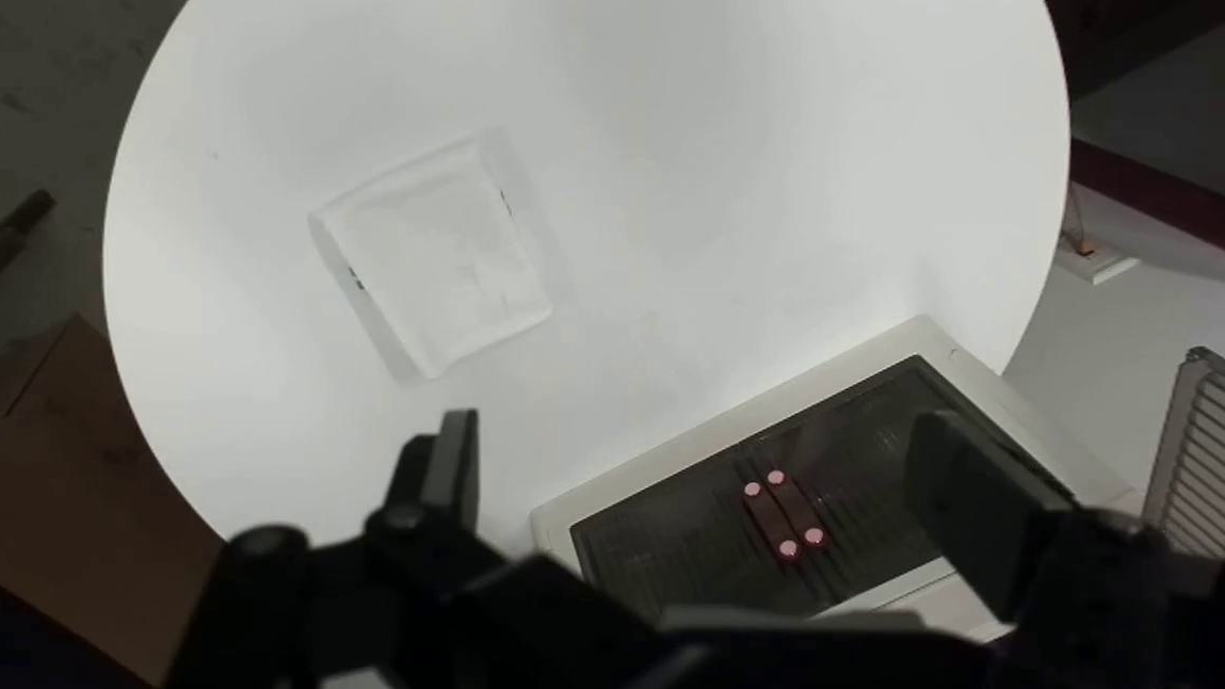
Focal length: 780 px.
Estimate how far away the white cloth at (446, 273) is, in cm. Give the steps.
Physical size ≈ 16.1 cm
Opposite edges: (391, 170), (485, 346)
Size in pixels = √((485 − 391)² + (346 − 170)²) = 200 px
Distance = focal length × physical size ÷ size in pixels = 780 × 16.1 ÷ 200 = 62.8 cm
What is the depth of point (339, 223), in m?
0.642
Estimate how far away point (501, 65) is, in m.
0.605
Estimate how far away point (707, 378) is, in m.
0.784
